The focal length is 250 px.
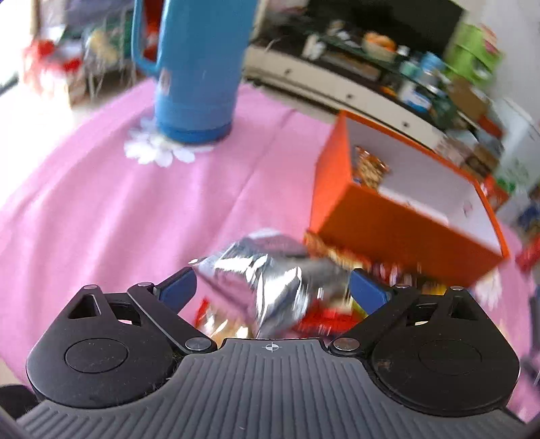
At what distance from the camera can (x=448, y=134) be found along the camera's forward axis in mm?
1305

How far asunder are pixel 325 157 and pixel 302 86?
1249 millimetres

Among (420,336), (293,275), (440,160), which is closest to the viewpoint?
(420,336)

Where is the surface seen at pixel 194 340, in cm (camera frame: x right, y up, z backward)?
(-2.3, -3.6, -6.2)

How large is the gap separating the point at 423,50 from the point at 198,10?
1666mm

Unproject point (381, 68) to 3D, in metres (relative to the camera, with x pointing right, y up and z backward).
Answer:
(0.657, 0.902, -1.277)

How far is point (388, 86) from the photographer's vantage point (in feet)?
4.438

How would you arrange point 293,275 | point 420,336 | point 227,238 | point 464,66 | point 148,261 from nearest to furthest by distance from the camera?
point 420,336
point 293,275
point 148,261
point 227,238
point 464,66

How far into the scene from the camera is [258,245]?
199 millimetres

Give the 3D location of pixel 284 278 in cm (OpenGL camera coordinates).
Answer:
(0.6, -4.4, -16.9)

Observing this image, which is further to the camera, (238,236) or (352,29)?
(352,29)

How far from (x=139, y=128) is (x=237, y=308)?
30.1cm

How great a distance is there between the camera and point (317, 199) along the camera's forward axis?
0.311 meters

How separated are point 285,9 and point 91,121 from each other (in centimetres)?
143.2

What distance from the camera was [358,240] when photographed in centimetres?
25.5

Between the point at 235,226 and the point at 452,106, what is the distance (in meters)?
1.551

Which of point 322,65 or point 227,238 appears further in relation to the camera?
point 322,65

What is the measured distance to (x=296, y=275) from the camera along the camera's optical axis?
0.171 m

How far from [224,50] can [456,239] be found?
1.139 feet

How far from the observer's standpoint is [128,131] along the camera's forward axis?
0.319m

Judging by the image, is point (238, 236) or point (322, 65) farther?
point (322, 65)

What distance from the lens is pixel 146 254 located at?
8.57 inches

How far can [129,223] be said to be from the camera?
0.232 metres
